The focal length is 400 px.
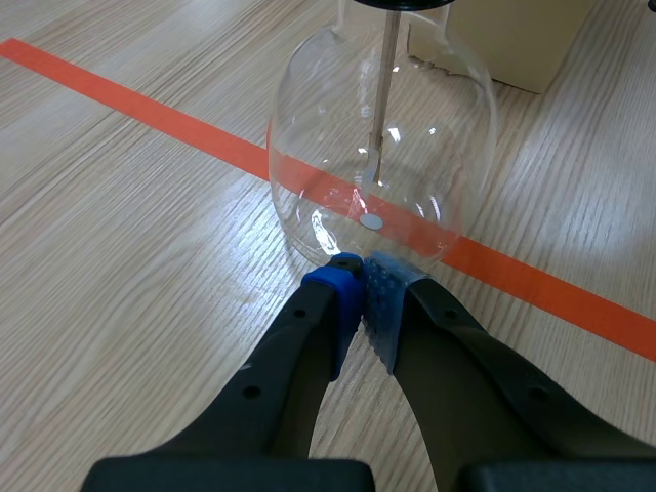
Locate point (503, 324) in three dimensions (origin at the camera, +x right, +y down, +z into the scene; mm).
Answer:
(77, 31, 181)

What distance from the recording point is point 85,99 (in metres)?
0.264

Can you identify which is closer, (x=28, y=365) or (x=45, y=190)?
(x=28, y=365)

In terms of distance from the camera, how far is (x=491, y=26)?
24.4 cm

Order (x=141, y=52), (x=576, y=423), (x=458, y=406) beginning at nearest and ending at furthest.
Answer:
(x=576, y=423) < (x=458, y=406) < (x=141, y=52)

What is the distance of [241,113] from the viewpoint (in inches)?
9.99

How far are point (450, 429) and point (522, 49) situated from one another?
0.791ft

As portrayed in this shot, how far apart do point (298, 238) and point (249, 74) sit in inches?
5.46

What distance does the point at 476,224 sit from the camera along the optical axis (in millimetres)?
209

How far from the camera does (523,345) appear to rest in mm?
175

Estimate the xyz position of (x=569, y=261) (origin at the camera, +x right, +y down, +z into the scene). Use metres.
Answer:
(0.117, 0.004, 0.197)

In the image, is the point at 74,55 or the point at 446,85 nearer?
the point at 446,85

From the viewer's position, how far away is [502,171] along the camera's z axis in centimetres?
22.8

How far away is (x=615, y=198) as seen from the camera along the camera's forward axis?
8.54 inches

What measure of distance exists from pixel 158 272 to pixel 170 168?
0.068 m

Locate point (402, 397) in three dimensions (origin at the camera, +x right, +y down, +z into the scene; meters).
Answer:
(0.029, 0.058, 0.164)

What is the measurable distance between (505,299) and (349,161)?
0.110 meters

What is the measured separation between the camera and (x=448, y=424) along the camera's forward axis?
99 millimetres

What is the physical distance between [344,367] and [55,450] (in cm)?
11.9

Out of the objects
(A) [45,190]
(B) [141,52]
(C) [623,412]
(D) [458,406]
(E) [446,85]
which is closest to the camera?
(D) [458,406]

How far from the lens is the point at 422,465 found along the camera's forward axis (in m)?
0.152

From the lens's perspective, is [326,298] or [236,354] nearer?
[326,298]

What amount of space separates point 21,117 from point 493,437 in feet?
1.041
